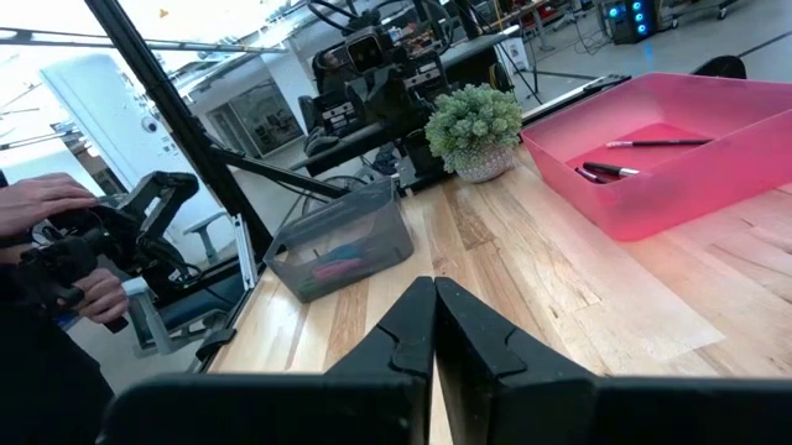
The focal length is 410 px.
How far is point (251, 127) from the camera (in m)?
4.832
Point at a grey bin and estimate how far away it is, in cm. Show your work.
Pixel: (364, 240)
Edge pixels: (276, 274), (400, 215)
Size in the image = √((400 - 276)² + (274 - 215)²) = 137 px
Actual size ≈ 18.7 cm
Depth = focal length × actual size / size in the image = 410 × 18.7 / 137 = 56.0 cm
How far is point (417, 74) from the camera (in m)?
0.542
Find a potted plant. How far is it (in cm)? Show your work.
Pixel: (474, 124)
Edge pixels: (460, 176), (484, 85)
Size in the image = √((484 - 460)² + (176 - 85)²) = 94 px
Actual size ≈ 13.7 cm
Depth = focal length × actual size / size in the image = 410 × 13.7 / 94 = 59.8 cm
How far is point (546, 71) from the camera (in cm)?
523.2
